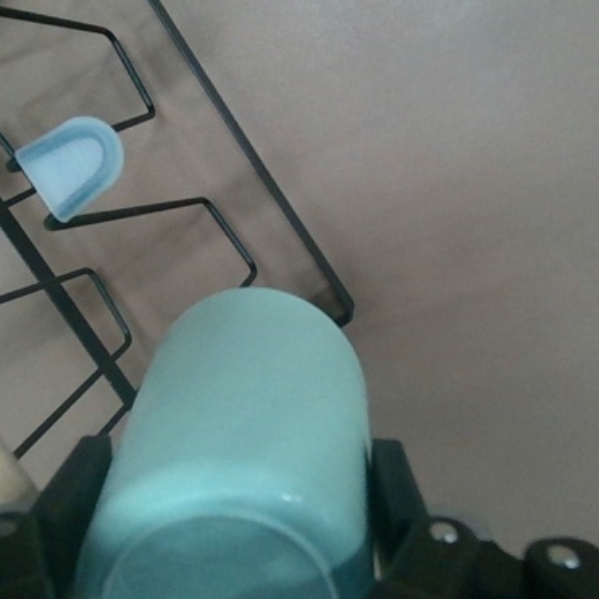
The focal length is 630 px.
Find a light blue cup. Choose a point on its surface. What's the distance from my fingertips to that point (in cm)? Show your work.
Where the fingertips would meet: pixel (245, 467), depth: about 16.4 cm
Light blue cup: pixel (230, 519), depth: about 11.2 cm
Ahead = object depth - fingertip depth = 11.2 - 16.4 = -5.2 cm
Right of the fingertips: about 0.1 cm
Down from the fingertips: about -1.0 cm
Straight-line distance = sqrt(ahead^2 + right^2 + down^2) = sqrt((-5.2)^2 + 0.1^2 + (-1.0)^2) = 5.3 cm
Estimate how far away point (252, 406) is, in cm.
13.6
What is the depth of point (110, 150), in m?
0.156
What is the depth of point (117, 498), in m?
0.118
